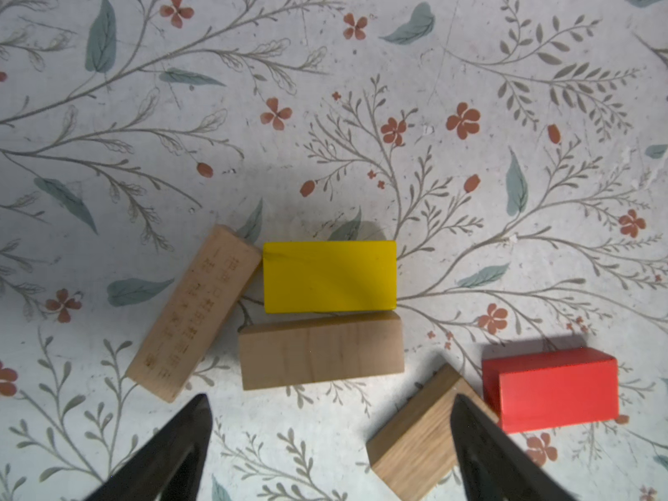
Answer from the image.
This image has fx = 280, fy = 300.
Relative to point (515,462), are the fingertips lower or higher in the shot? higher
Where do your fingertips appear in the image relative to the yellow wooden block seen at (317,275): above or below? below
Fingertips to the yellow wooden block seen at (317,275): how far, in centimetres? 4.9
